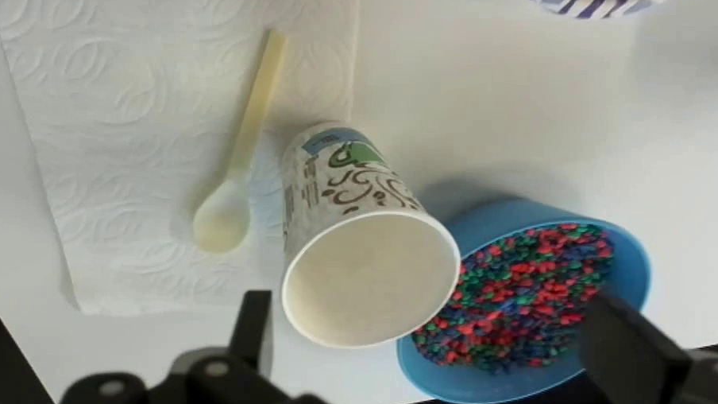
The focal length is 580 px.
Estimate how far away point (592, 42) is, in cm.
34.0
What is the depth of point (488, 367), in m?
0.46
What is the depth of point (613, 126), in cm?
38.0
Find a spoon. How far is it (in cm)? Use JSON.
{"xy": [247, 137], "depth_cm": 33.6}
